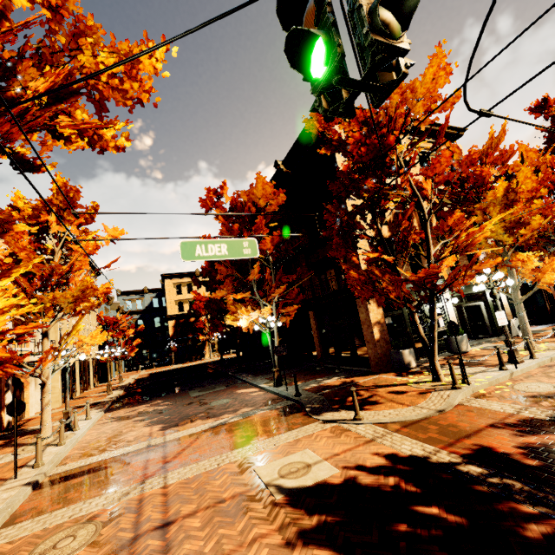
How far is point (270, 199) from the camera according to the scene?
15.0 meters

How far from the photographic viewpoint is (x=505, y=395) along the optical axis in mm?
7801

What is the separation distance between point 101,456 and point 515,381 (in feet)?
42.7

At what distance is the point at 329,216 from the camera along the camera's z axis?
37.2 feet

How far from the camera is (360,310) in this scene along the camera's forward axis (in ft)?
44.9

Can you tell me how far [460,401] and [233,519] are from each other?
22.4 feet

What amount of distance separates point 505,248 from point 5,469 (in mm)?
20441

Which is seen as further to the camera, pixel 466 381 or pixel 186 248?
pixel 466 381

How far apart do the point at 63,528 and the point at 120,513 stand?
96cm

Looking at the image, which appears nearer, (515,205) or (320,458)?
(320,458)

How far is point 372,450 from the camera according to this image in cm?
596

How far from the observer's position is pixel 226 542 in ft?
13.2

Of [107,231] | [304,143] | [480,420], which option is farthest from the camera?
[304,143]

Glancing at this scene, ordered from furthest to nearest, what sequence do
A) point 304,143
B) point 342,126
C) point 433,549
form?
1. point 304,143
2. point 342,126
3. point 433,549

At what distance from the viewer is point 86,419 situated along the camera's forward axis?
13.4 meters

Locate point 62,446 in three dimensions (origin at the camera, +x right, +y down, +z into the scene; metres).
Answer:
(-7.59, 5.94, 9.77)

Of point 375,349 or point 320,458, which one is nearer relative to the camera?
point 320,458

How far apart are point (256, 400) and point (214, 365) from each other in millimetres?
19826

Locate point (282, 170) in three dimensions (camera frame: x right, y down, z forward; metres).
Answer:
(0.34, -7.62, 19.73)

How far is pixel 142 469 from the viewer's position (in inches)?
275

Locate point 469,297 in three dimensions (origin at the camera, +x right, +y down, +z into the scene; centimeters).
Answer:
(2351, 239, 3397)

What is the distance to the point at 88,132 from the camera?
271 inches

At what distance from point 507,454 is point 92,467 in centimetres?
984
